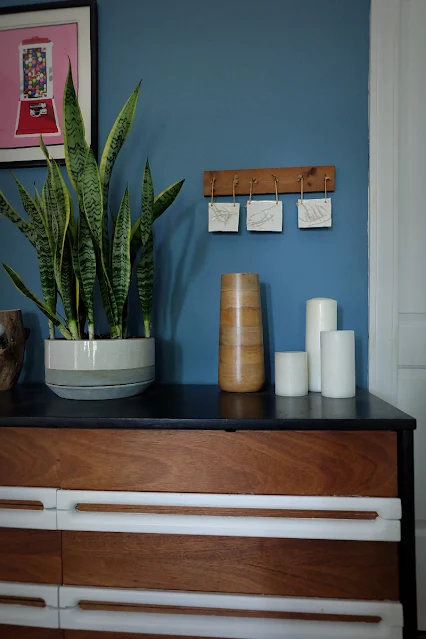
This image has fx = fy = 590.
Input: If I'm looking through this camera, how far away is the tall white candle at (x=313, y=331)?
Options: 6.9 ft | 4.6 ft
Output: 4.6 ft
Input: Estimate the real-world distance between the tall white candle at (x=313, y=331) and the snake plant leaf at (x=113, y=154).
Options: 4.3 ft | 2.0 ft
Output: 2.0 ft
Input: Quick one: depth of the white ceramic planter?
Options: 1.9 ft | 4.1 ft
Output: 4.1 ft
Input: closest to cam between the snake plant leaf at (x=113, y=154) and the white drawer front at (x=231, y=523)?
Options: the white drawer front | the snake plant leaf
Output: the white drawer front
Input: Q: distance between the white drawer front at (x=231, y=523) and the wooden vase at (x=241, y=334)?
Options: 2.8 ft | 5.4 ft | 1.4 ft | 0.7 ft
Output: 1.4 ft
Input: The wooden vase at (x=241, y=334) is less than 9 ft from camera, true?
Options: No | Yes
Output: Yes
Input: Between pixel (x=247, y=266) and the dresser drawer at (x=229, y=462), which is at greater depth?
Options: the dresser drawer at (x=229, y=462) | pixel (x=247, y=266)
Output: pixel (x=247, y=266)
